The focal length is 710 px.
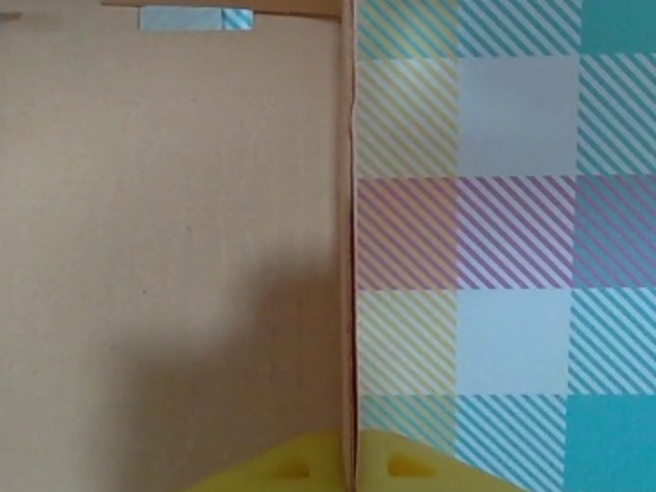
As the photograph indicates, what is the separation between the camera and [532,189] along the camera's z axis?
527 mm

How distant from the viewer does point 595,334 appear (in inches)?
21.74

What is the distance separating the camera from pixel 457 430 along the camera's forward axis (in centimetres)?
57.8

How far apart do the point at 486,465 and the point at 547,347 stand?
11.2cm

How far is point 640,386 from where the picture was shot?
56.1cm

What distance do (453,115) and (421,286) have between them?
0.133m

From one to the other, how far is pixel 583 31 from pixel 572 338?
234mm

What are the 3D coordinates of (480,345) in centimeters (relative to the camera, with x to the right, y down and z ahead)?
(12.0, 7.8, 55.9)

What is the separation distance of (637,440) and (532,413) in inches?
3.46

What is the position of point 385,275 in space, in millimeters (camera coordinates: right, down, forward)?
(44, 22, 548)

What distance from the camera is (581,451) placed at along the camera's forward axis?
1.894ft

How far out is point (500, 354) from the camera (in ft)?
1.837

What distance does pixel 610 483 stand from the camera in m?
0.583

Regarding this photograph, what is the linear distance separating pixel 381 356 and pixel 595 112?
247mm

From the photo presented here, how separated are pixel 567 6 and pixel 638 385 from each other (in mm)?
300

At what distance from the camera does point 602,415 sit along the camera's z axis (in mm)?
569

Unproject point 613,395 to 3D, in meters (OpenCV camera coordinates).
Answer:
(0.227, 0.119, 0.564)

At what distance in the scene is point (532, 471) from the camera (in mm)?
584
